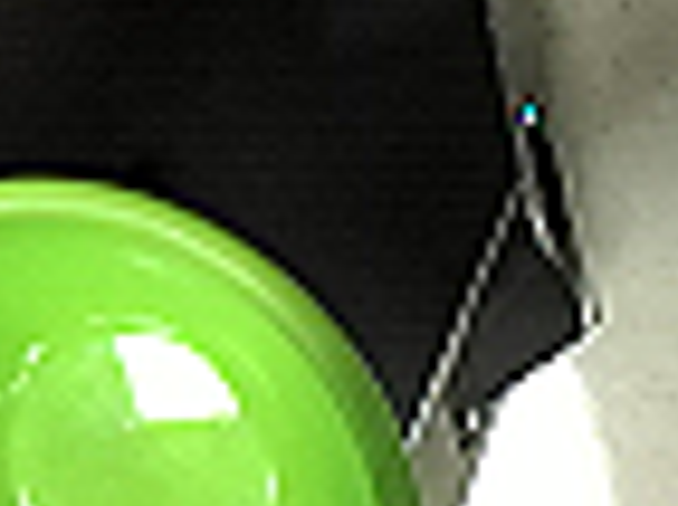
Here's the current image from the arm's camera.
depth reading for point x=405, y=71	46 cm
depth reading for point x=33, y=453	18 cm
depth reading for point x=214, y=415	18 cm
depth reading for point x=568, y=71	72 cm
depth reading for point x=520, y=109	46 cm
